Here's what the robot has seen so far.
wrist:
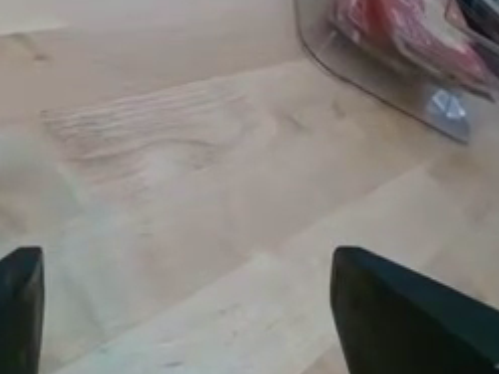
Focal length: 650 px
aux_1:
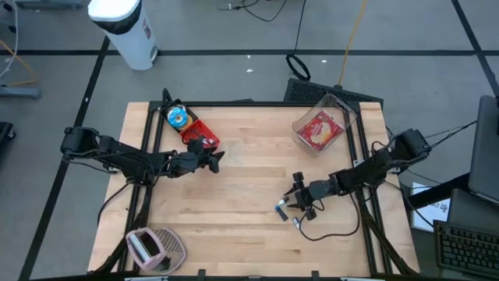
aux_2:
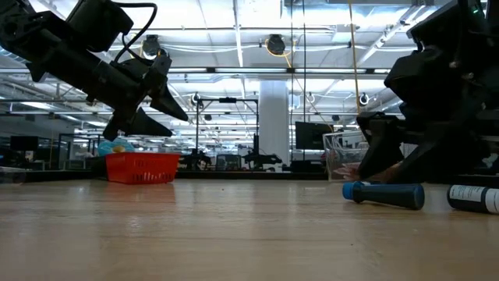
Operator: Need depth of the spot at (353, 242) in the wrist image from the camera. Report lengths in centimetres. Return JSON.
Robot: {"value_cm": 33.4}
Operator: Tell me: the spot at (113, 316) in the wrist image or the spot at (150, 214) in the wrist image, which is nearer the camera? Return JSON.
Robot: {"value": "spot at (113, 316) in the wrist image"}
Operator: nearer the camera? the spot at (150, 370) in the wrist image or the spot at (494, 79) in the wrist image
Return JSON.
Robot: {"value": "spot at (150, 370) in the wrist image"}
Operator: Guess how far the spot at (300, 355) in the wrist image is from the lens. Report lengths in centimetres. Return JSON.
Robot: {"value_cm": 26.7}
